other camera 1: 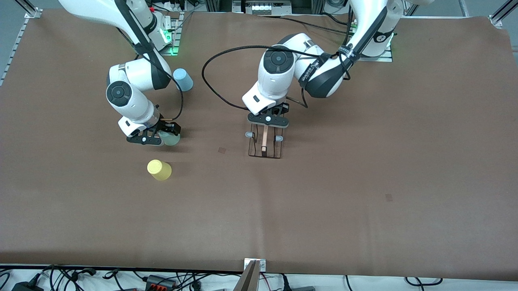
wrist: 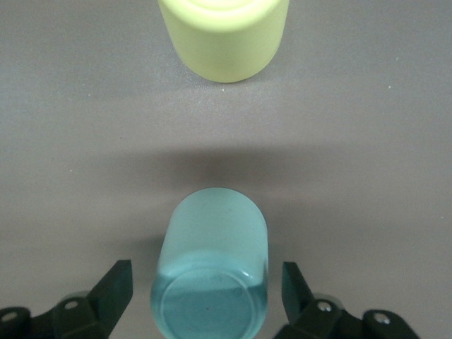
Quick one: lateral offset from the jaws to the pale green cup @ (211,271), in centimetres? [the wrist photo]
Something like 0.3 centimetres to the right.
